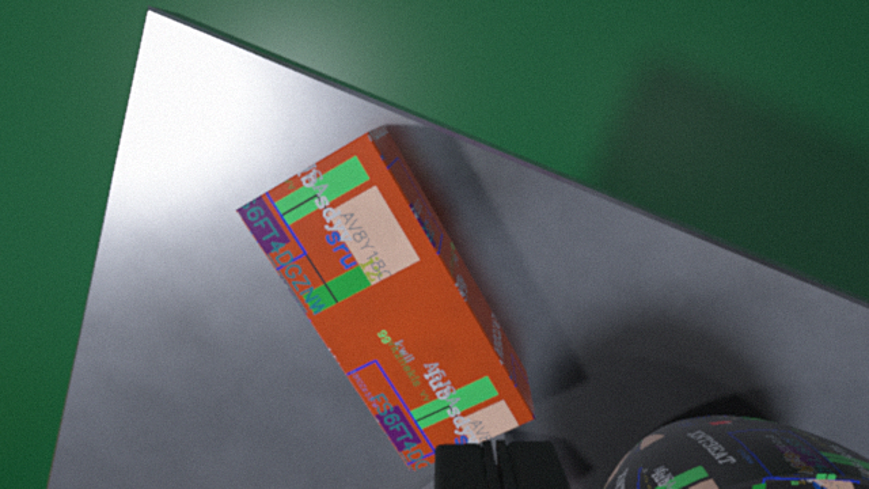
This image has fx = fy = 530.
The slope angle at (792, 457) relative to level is 85°.
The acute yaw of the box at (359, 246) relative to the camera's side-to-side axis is 60°.
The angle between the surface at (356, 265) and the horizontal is 0°.
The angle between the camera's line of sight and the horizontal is 73°.
